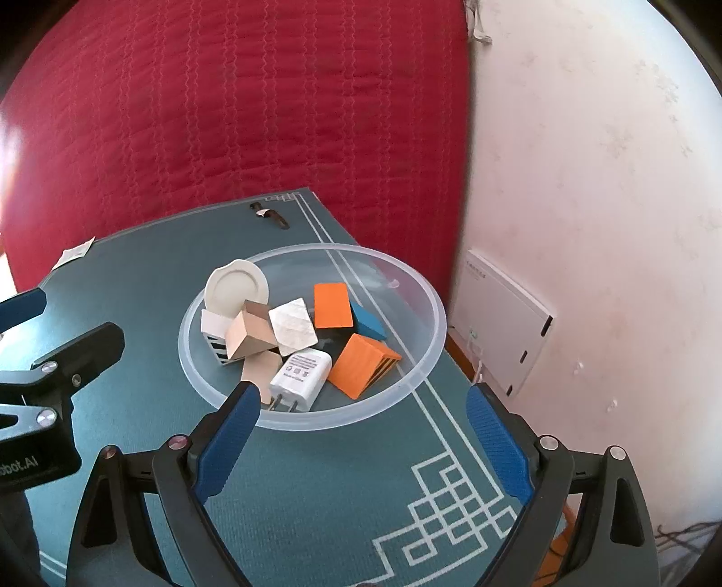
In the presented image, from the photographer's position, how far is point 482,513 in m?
0.12

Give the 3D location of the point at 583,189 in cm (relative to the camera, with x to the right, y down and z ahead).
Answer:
(49.0, -25.9, 42.7)

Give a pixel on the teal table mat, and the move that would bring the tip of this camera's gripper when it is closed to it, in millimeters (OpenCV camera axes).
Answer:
(343, 488), offset (-12, 74, 16)

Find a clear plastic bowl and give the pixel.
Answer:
(409, 379)

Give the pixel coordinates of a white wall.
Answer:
(587, 181)

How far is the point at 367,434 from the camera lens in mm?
175

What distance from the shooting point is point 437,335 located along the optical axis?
0.665ft

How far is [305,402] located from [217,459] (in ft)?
0.36

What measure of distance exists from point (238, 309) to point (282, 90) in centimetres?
59.7

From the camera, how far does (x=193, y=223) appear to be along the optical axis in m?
0.50

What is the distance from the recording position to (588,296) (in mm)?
481

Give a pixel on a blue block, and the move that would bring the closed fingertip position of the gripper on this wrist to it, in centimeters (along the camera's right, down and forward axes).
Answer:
[368, 322], offset (0.5, -2.4, 11.0)

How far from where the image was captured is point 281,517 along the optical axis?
0.414ft

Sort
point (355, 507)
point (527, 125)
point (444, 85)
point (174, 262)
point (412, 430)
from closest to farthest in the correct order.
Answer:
point (355, 507)
point (412, 430)
point (174, 262)
point (527, 125)
point (444, 85)

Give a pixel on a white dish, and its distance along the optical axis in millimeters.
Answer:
(236, 289), 241 millimeters

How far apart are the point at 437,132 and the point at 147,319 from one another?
82.4 centimetres

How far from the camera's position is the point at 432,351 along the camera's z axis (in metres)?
0.19

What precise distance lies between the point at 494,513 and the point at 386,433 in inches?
3.71

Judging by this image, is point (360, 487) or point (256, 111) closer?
point (360, 487)

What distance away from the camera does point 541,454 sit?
0.06 metres

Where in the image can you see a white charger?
(301, 375)

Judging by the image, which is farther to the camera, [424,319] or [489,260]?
[489,260]

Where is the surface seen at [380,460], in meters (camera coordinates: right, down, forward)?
(0.012, 0.098, 0.160)
